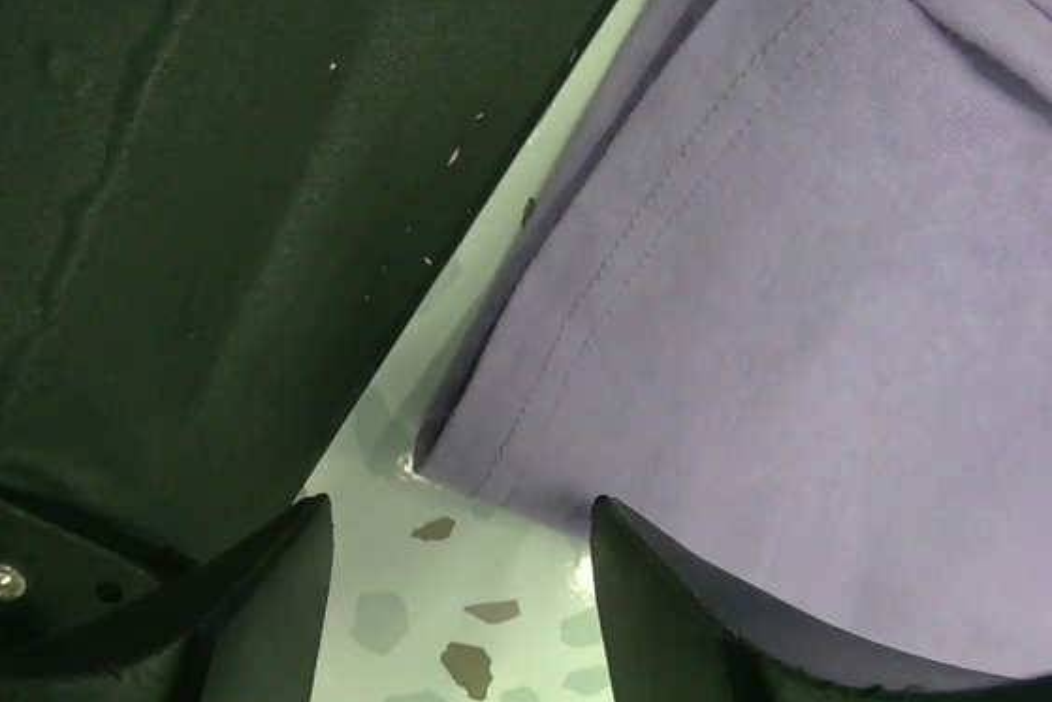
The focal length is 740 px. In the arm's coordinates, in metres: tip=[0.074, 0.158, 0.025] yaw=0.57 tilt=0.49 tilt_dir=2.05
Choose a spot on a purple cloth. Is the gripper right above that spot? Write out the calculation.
Purple cloth: pixel (770, 332)
Going straight down, the gripper lands at: (454, 473)
Gap right in the picture ≈ 0.068 m
Gap up in the picture ≈ 0.032 m
Picture right, in the arm's axes = (cos(yaw), sin(yaw)) = (cos(0.57), sin(0.57)) = (0.842, 0.540)
Picture up, in the arm's axes = (-sin(yaw), cos(yaw)) = (-0.540, 0.842)
Move = gap right * picture right + gap up * picture up = 0.068 * (0.842, 0.540) + 0.032 * (-0.540, 0.842) = (0.040, 0.064) m
New position = tip + move = (0.074, 0.158) + (0.040, 0.064) = (0.114, 0.222) m
Distance to move = sqrt(0.040^2 + 0.064^2) = 0.075 m
Lined up (within 0.02 m)? 0.075 >= 0.02, so no
